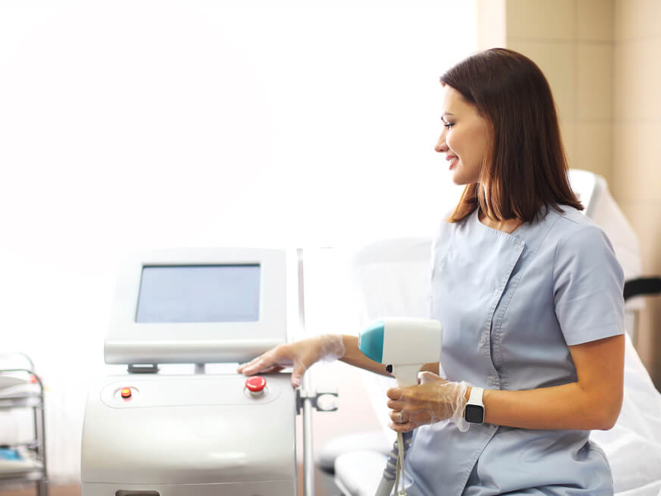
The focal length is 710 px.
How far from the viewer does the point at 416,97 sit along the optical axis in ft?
8.16

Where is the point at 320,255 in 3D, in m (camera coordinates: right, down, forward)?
(-0.03, 0.03, 2.44)

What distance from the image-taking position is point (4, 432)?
2.39 metres

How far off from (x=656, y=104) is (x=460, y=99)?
1.58m

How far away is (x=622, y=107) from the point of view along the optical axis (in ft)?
8.62

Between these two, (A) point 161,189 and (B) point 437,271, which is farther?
(A) point 161,189

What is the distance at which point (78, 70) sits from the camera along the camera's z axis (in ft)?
7.69

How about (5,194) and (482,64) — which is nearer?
(482,64)

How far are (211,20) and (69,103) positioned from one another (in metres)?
0.55

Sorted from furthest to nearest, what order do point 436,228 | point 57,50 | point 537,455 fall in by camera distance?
1. point 57,50
2. point 436,228
3. point 537,455

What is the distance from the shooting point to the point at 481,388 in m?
1.15

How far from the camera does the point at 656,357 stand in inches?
101

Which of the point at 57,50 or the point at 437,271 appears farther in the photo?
the point at 57,50

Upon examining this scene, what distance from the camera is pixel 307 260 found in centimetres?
243

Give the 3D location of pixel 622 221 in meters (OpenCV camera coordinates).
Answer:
(0.91, -0.08, 2.20)

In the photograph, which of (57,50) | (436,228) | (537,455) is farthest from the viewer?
(57,50)

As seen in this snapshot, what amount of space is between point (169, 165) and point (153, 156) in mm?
62

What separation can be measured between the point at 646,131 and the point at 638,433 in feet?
3.92

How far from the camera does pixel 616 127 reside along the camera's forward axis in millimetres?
2676

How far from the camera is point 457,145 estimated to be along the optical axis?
1.20 metres

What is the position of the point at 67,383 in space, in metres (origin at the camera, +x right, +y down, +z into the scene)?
(-0.89, 0.46, 2.39)

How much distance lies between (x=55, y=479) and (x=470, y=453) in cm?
177

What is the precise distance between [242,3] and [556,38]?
1134mm
